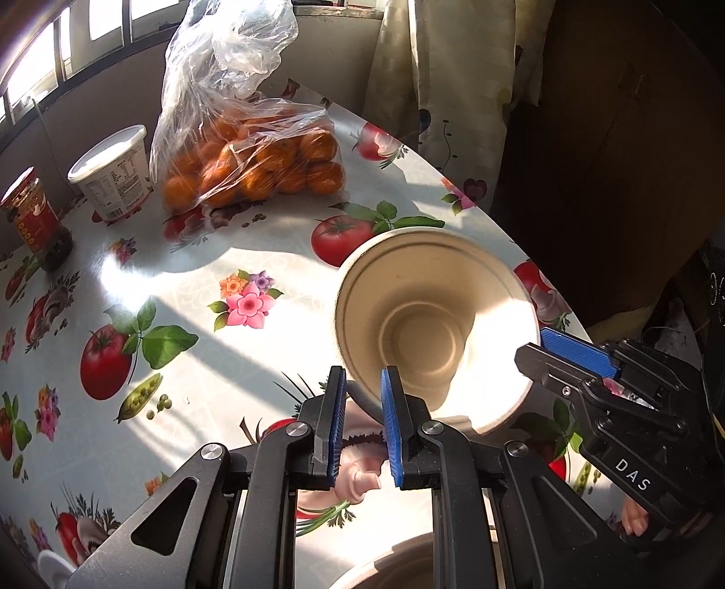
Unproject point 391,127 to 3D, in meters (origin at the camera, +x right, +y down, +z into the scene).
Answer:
(0.068, -0.392, 0.529)

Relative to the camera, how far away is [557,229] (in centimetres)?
70.8

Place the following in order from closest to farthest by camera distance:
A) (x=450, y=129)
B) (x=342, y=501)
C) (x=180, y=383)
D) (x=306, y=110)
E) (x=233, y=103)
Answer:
(x=342, y=501), (x=180, y=383), (x=233, y=103), (x=306, y=110), (x=450, y=129)

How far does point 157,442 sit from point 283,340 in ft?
0.40

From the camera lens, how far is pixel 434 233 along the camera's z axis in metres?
0.17

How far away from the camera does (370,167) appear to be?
30.2 centimetres

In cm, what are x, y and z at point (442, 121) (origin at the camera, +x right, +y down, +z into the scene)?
(12.9, -28.8, 35.7)

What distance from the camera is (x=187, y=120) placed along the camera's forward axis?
0.19m

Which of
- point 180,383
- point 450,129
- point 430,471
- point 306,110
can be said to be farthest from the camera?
point 450,129

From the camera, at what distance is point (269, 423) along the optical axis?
15.7 cm

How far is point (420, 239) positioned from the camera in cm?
16.6

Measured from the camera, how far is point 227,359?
0.578ft

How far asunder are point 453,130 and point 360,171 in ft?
0.66

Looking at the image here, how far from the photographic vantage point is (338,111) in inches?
12.84

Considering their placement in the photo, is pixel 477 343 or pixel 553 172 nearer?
pixel 477 343

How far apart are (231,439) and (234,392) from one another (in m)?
0.03

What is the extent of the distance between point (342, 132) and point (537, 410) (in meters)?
0.39

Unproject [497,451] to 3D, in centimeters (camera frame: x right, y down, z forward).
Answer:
(4.3, 4.6, 7.1)

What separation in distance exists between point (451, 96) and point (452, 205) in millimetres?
230

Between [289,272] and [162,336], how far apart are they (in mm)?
117

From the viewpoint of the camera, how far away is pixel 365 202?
0.28 m

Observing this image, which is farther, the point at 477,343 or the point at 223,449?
the point at 477,343

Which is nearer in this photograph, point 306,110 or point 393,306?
point 393,306
